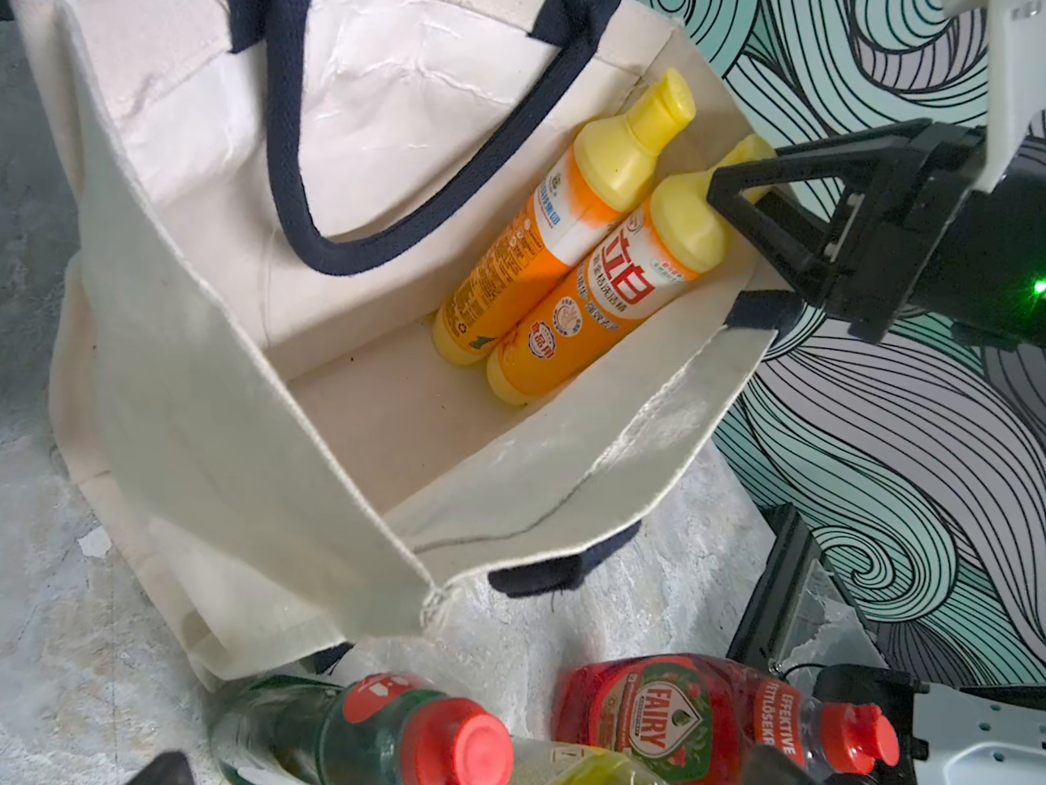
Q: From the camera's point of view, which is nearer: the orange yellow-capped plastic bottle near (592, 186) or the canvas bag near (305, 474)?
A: The canvas bag, it seems.
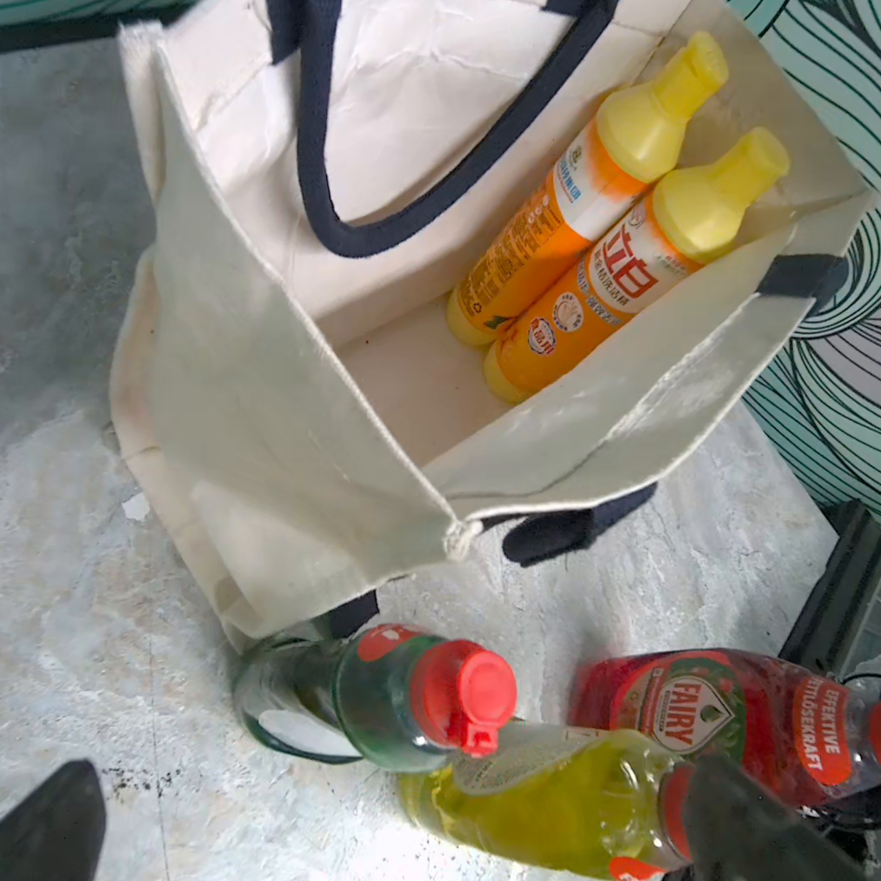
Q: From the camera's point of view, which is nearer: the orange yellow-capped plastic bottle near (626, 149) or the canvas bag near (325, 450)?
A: The canvas bag, it seems.
